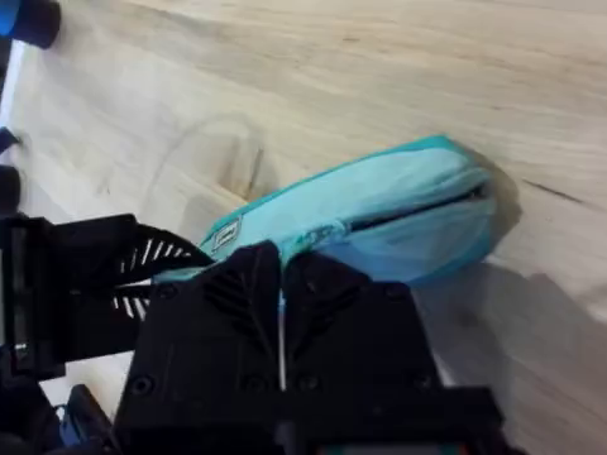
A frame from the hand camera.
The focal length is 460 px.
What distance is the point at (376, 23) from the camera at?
32.8 cm
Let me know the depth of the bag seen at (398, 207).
23.8 cm
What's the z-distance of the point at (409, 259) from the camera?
24.4 cm
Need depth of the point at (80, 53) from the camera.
60.2 cm
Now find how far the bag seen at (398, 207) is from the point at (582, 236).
9.6 cm
